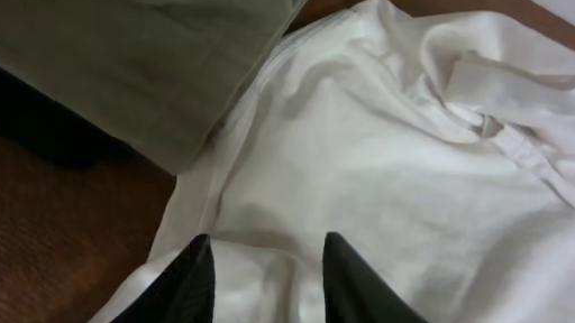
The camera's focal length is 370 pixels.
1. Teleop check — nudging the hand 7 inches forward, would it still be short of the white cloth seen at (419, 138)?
no
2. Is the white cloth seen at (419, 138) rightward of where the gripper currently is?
yes
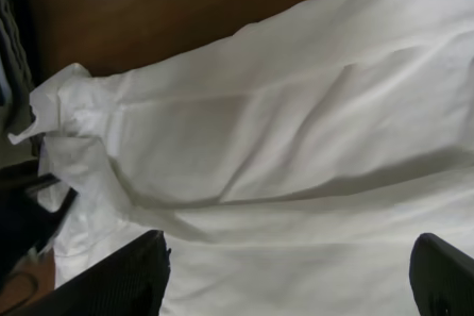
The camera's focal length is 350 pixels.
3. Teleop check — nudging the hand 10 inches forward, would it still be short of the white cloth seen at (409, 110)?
no
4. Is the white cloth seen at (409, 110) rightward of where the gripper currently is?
yes
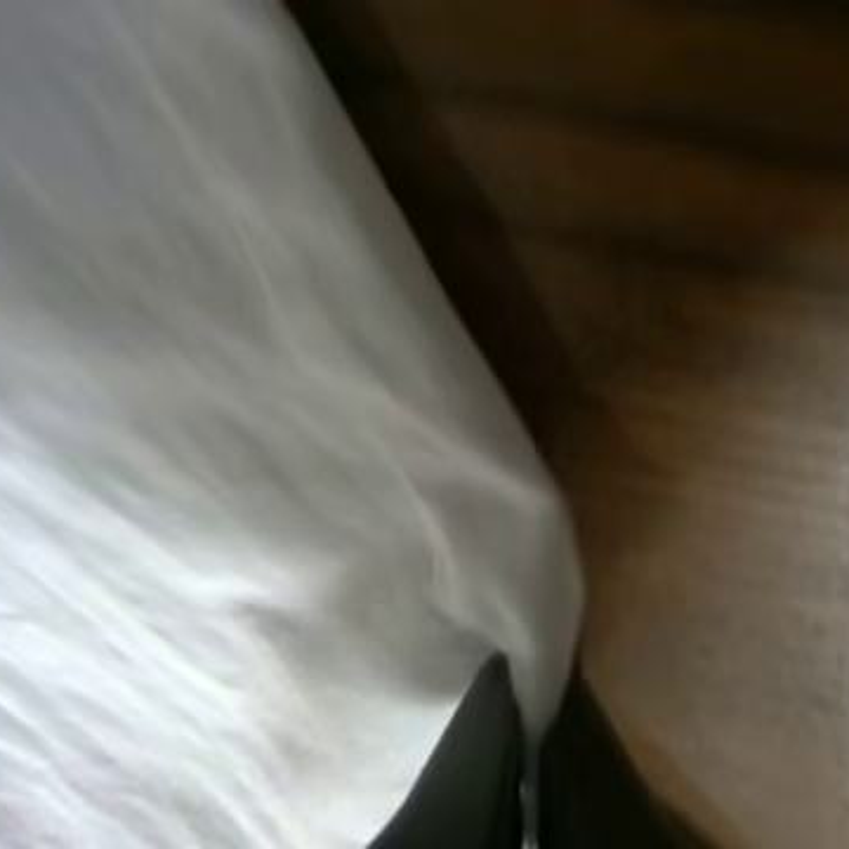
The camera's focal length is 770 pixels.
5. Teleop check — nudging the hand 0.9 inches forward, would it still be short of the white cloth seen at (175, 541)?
no
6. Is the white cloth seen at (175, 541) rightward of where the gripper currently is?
no
